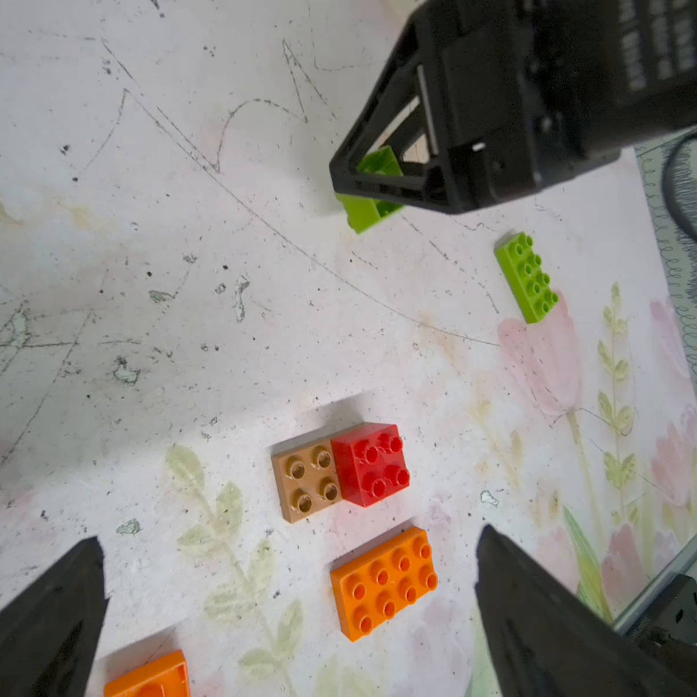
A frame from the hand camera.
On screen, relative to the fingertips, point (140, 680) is lower.
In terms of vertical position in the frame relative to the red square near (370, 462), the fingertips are further down.
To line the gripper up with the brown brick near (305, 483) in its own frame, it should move 0.006 m right and 0.067 m down.
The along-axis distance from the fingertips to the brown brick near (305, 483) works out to 0.088 m.
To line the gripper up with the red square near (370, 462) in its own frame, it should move 0.039 m right and 0.051 m down.
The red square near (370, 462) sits 0.107 m from the gripper's fingertips.
